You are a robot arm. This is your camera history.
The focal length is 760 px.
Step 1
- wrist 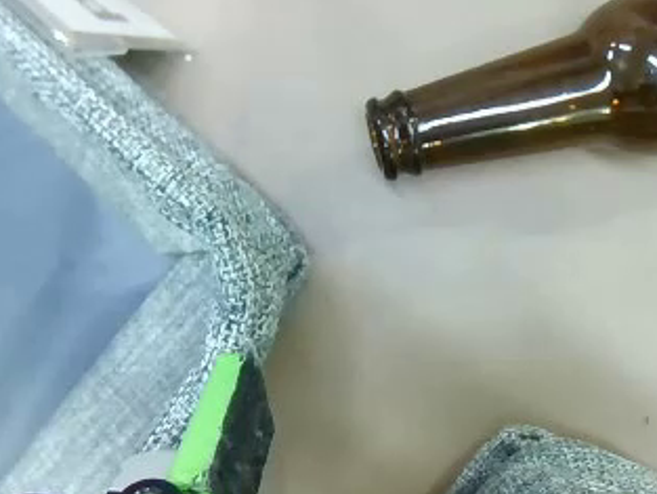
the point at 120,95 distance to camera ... 18 cm
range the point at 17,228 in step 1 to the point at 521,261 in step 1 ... 17 cm
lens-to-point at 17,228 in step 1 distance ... 25 cm
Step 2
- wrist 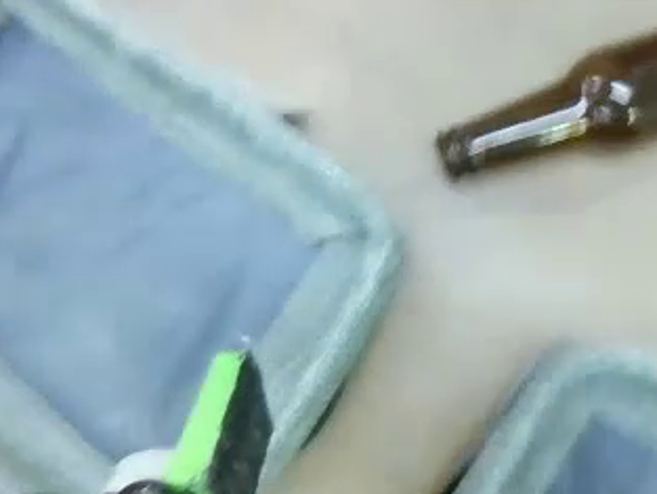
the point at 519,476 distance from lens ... 36 cm
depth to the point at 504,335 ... 37 cm
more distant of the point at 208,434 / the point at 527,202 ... the point at 527,202
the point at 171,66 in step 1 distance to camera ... 26 cm
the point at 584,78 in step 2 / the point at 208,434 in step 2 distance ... 28 cm
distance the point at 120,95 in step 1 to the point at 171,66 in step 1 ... 9 cm
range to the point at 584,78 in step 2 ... 34 cm
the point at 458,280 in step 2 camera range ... 38 cm
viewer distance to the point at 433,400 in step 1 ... 26 cm
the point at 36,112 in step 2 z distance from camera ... 40 cm
